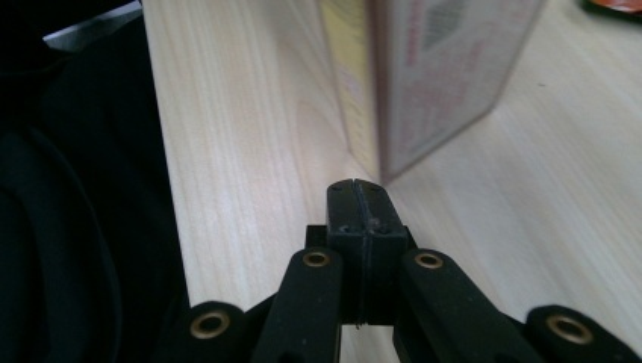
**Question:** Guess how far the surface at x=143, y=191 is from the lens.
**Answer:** 22.5 cm

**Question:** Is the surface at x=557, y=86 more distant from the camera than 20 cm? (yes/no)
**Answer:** no

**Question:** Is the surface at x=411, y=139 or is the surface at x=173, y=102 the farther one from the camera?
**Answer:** the surface at x=173, y=102

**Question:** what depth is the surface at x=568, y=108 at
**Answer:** 12.8 cm

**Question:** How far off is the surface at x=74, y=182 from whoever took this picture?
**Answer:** 21.4 cm

